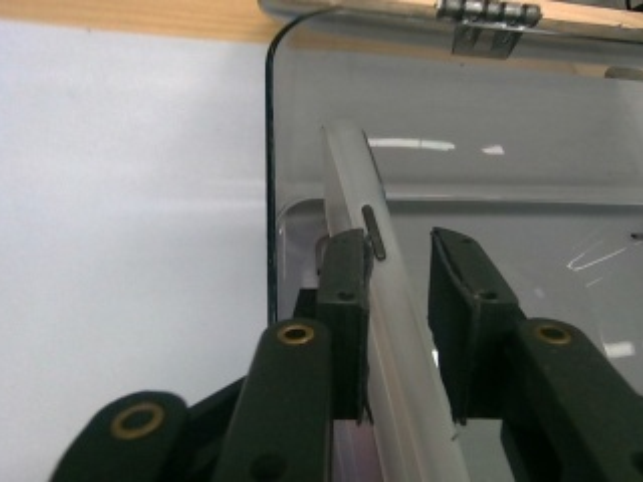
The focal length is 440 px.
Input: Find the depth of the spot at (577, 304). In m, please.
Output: It's about 0.196 m away.
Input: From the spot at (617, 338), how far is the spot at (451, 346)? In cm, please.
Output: It comes to 16.0 cm.
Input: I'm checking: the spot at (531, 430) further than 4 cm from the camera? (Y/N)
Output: Y
